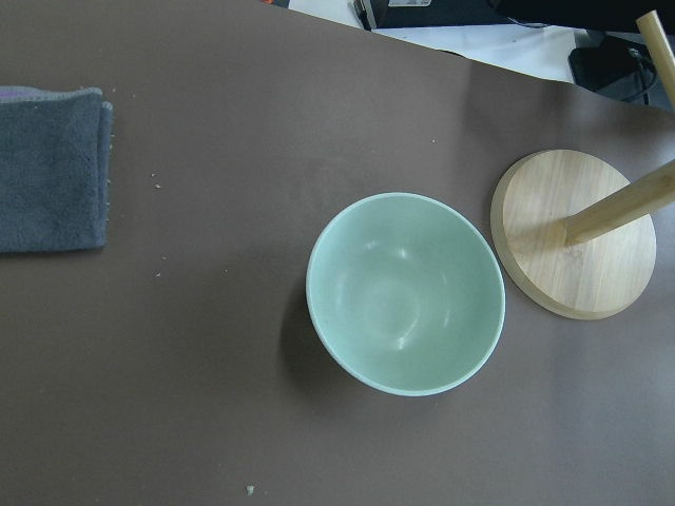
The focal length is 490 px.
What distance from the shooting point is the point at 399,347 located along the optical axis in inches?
13.69

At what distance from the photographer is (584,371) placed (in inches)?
15.17

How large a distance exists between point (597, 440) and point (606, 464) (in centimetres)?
1.8

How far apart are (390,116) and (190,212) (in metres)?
0.187

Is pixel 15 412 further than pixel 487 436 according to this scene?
No

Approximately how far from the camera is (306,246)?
1.220 ft

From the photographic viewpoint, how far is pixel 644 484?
0.367 meters

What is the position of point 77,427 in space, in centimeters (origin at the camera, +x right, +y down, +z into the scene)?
(-16.5, 11.2, 30.8)

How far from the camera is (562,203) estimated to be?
413mm

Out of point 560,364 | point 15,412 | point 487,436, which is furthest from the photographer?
point 560,364

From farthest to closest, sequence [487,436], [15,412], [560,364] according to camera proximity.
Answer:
[560,364] → [487,436] → [15,412]

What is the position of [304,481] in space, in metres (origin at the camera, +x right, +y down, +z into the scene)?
(-0.023, 0.153, 0.324)

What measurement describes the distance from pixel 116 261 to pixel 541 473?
341 millimetres

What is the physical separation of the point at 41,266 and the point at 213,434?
0.164 m

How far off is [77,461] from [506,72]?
18.33 inches

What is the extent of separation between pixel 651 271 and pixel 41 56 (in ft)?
1.721

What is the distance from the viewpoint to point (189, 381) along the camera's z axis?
328 millimetres

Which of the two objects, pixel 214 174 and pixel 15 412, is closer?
pixel 15 412

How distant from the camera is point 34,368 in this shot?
1.027 ft

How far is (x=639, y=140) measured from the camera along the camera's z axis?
46.5 cm

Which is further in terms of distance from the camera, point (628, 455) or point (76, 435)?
point (628, 455)

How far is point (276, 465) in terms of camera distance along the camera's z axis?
324mm

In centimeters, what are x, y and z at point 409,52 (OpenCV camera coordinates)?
(6.5, -18.2, 44.4)
